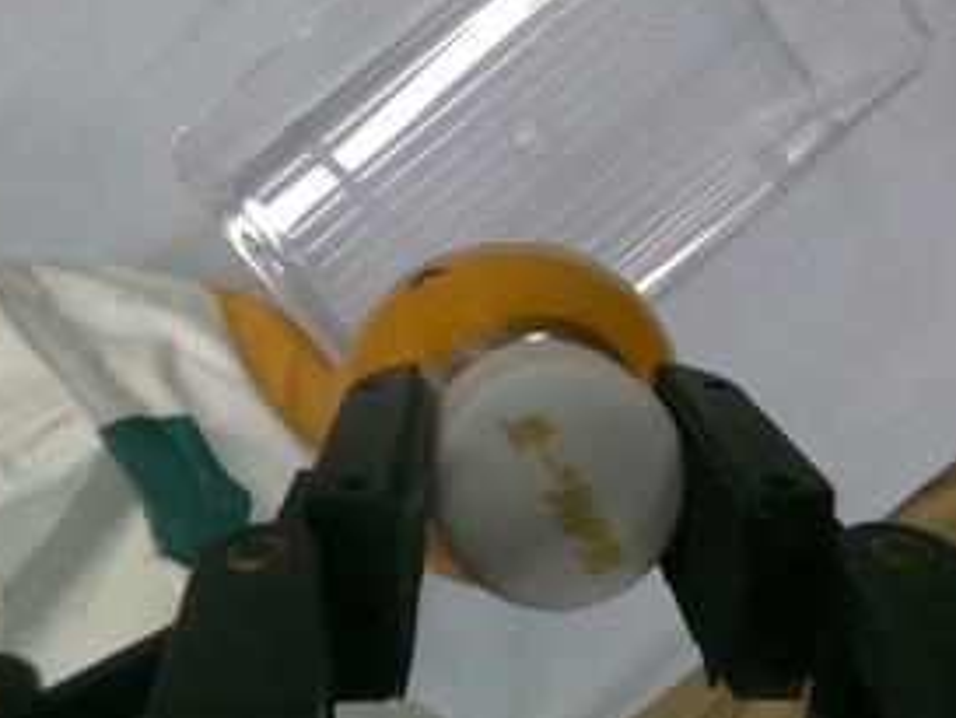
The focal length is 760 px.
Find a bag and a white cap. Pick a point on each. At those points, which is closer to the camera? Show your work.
Bag: pixel (47, 439), depth ≈ 27.4 cm
White cap: pixel (555, 436), depth ≈ 8.8 cm
Compare the depths: 8.8 < 27.4
Closer to the camera: white cap
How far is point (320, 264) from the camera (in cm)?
35.2
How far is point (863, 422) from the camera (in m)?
0.385
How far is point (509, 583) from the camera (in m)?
0.091
